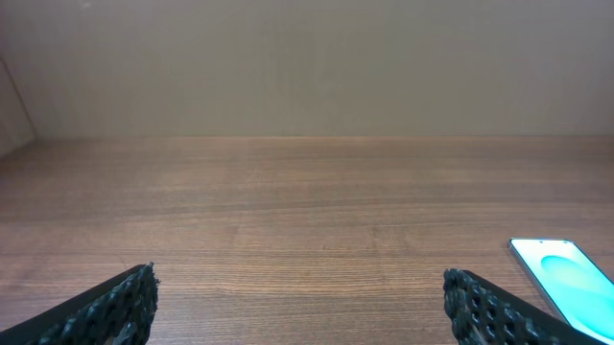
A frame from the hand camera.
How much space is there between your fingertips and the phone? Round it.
0.34 metres
